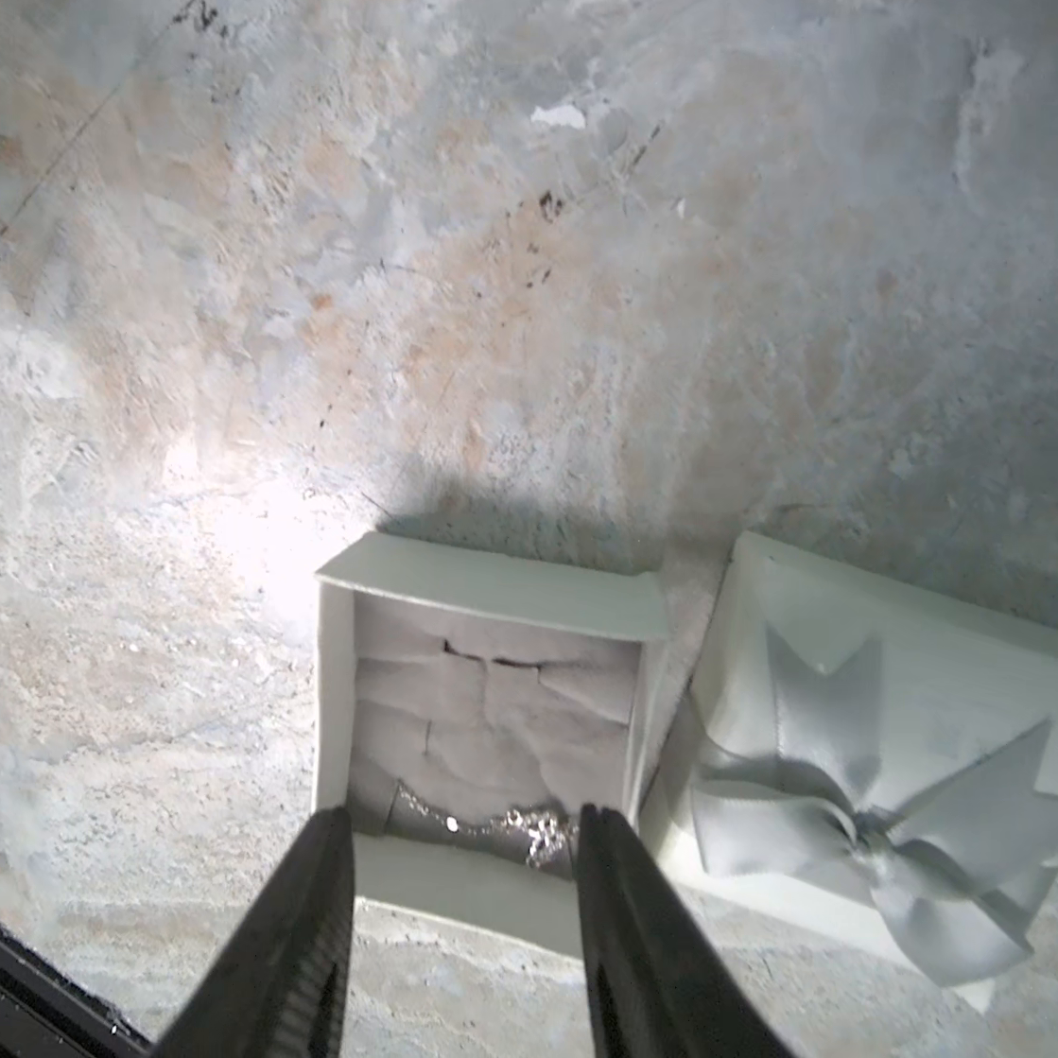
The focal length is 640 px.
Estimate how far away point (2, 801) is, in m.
0.203
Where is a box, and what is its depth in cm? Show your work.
Pixel: (980, 673)
Endpoints: (832, 937), (951, 600)
Size in pixels = √((951 − 832)² + (937 − 600)²) = 357 px
Actual size ≈ 7.1 cm
Distance from the camera = focal length × actual size / size in pixels = 640 × 7.1 / 357 = 12.7 cm
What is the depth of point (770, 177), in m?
0.132
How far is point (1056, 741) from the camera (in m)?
0.121
